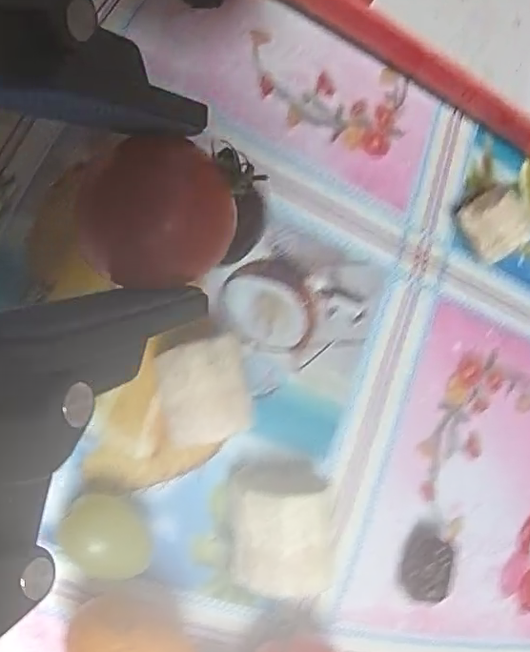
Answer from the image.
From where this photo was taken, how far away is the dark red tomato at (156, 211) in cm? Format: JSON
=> {"answer_cm": 10}
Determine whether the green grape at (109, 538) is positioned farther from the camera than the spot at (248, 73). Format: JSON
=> {"answer": false}
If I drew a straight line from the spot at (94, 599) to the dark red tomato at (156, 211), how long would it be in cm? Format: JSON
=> {"answer_cm": 11}
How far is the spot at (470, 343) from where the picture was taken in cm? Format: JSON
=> {"answer_cm": 21}
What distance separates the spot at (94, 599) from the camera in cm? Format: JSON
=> {"answer_cm": 14}
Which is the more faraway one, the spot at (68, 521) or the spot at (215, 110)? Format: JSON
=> {"answer": "spot at (215, 110)"}
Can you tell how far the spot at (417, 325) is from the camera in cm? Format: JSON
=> {"answer_cm": 20}
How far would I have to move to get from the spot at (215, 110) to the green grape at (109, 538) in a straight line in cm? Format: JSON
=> {"answer_cm": 14}
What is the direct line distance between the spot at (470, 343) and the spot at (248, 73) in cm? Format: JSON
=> {"answer_cm": 13}
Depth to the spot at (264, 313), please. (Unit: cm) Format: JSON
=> {"answer_cm": 18}
